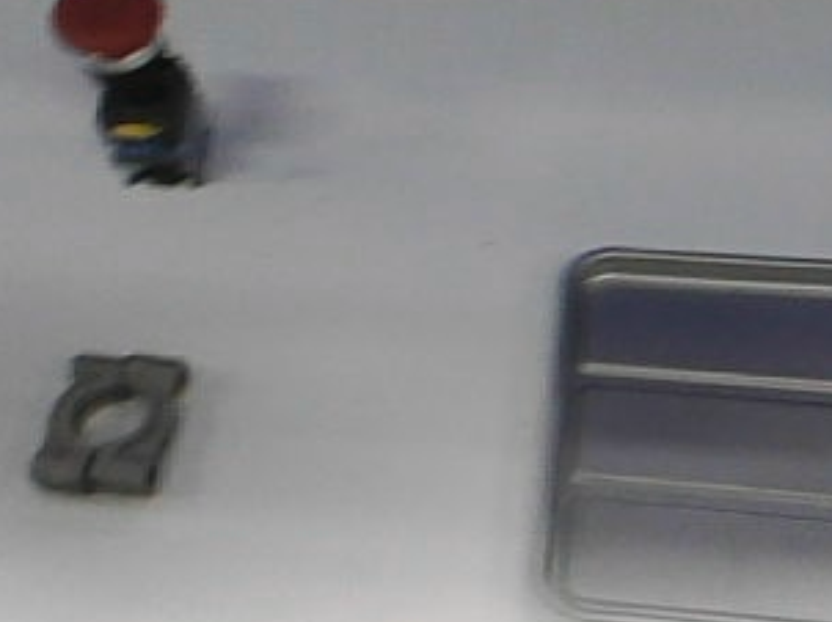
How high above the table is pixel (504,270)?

0.0in

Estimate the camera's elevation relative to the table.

15.6in

